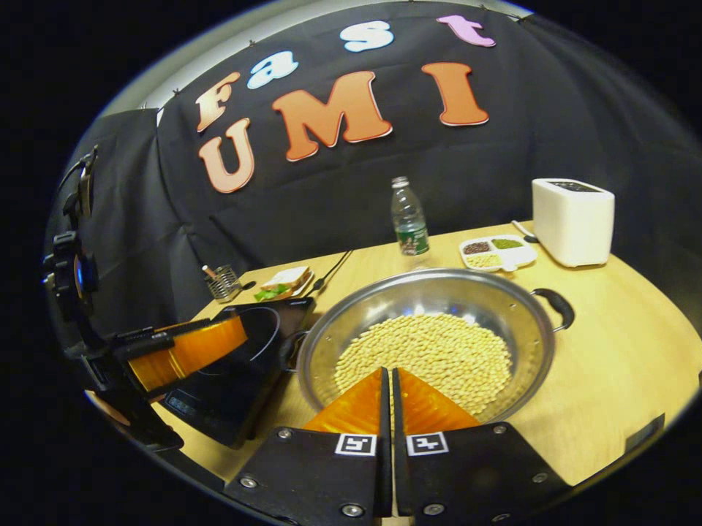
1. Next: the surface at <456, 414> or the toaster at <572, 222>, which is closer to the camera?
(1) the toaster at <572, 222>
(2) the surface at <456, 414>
2
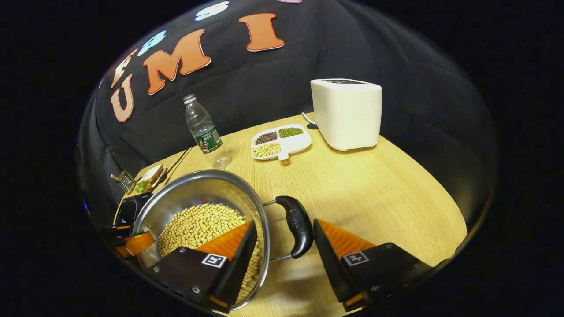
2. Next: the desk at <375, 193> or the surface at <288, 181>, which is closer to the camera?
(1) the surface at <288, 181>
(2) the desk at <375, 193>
2
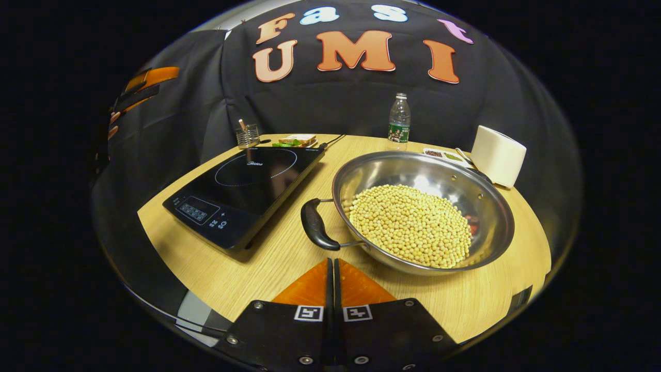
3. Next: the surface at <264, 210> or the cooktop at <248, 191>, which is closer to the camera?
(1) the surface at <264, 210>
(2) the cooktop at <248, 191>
1
